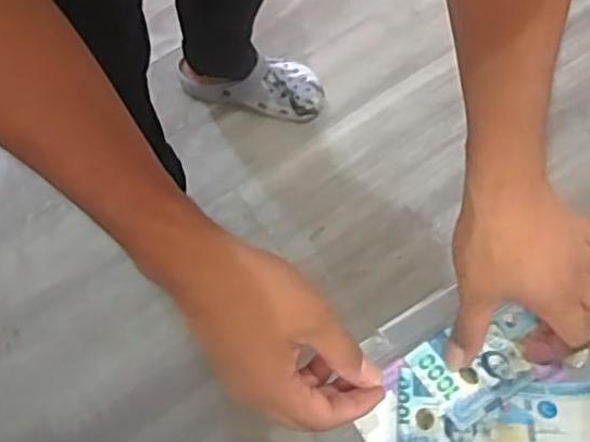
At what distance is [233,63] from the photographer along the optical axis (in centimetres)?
104.6

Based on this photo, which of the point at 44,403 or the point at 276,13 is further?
the point at 276,13

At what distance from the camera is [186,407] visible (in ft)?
3.264

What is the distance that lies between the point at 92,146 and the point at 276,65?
893 millimetres

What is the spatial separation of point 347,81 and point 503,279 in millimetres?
948

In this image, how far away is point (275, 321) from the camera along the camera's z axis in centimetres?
35.0

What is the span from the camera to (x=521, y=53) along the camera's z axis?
345mm

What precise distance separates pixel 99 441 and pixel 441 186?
0.751 m

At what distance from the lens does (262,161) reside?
120.6 cm

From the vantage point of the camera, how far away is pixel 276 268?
36.1cm

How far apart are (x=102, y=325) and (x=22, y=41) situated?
76.0cm

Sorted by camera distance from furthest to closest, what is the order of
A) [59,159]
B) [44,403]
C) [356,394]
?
[44,403] > [356,394] > [59,159]

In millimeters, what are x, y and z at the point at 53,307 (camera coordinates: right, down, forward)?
(-402, 145, 1050)

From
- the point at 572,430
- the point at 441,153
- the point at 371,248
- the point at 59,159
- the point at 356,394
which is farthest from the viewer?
the point at 441,153

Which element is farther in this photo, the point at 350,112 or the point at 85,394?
the point at 350,112

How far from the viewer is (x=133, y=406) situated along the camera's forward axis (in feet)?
3.269

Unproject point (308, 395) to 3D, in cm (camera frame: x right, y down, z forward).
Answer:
(0.7, 10.1, 36.6)

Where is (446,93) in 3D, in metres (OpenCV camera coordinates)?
(0.311, -0.262, 1.337)

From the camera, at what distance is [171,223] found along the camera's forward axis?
35.2 centimetres

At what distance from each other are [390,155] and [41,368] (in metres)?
0.725

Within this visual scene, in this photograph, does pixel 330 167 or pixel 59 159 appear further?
pixel 330 167

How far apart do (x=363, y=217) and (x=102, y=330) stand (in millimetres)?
488

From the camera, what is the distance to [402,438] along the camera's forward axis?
17.84 inches
